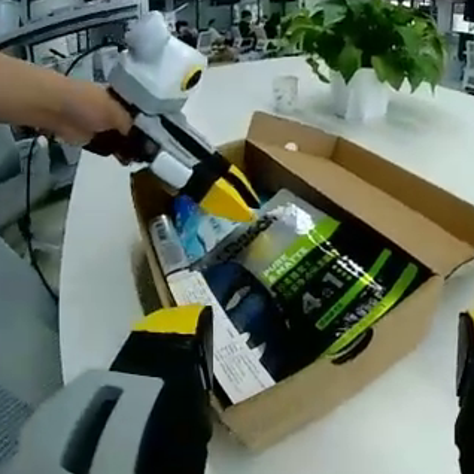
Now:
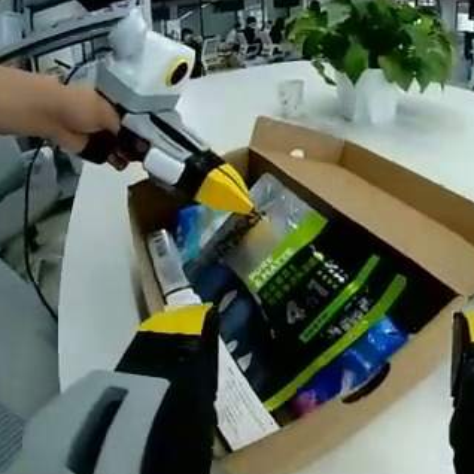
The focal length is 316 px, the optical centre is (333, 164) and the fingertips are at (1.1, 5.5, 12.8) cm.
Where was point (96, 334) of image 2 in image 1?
[97, 319]
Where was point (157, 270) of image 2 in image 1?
[158, 253]
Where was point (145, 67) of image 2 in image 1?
[163, 72]
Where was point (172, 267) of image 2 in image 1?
[173, 250]
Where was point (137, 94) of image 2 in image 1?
[155, 98]
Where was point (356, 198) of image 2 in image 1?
[345, 189]
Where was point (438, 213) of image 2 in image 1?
[418, 204]
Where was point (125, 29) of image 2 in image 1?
[147, 32]
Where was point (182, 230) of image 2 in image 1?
[181, 216]
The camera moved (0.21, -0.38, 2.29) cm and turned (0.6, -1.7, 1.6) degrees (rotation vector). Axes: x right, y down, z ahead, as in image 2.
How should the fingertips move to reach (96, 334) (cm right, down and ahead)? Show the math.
Match in image 1: (97, 319)
Lens distortion: too large to triangulate
Depth ≈ 20.2 cm
Right of the camera ≈ -22.5 cm
Down from the camera ≈ 16.0 cm
From the fingertips = (right, down, depth) − fingertips = (-22.5, 16.0, 20.2) − (1.1, 5.5, 12.8) = (-23.6, 10.5, 7.4) cm
Would closing now pinch that exact spot? no
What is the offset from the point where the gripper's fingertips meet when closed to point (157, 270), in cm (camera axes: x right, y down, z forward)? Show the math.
Match in image 1: (158, 253)
Lens distortion: too large to triangulate
Depth ≈ 24.1 cm
Right of the camera ≈ -15.9 cm
Down from the camera ≈ 9.5 cm
From the fingertips = (right, down, depth) − fingertips = (-15.9, 9.5, 24.1) − (1.1, 5.5, 12.8) = (-17.0, 4.0, 11.3) cm
Would closing now pinch that exact spot? no
